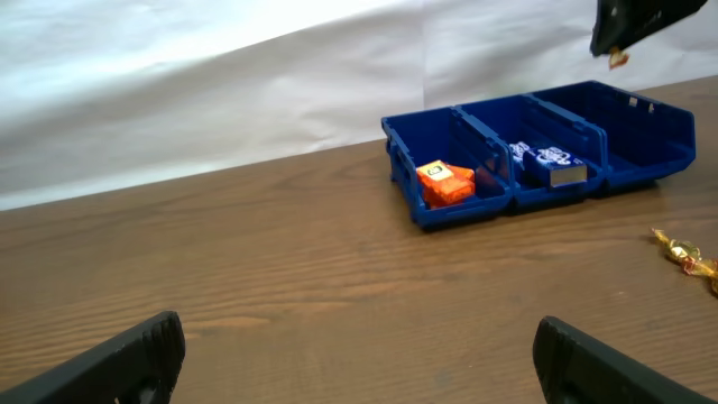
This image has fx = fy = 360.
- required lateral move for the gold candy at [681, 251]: right
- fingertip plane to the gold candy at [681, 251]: 8.2 in
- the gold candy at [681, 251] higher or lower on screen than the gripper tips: higher
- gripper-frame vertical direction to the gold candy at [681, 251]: down
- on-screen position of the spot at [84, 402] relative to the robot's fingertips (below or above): below
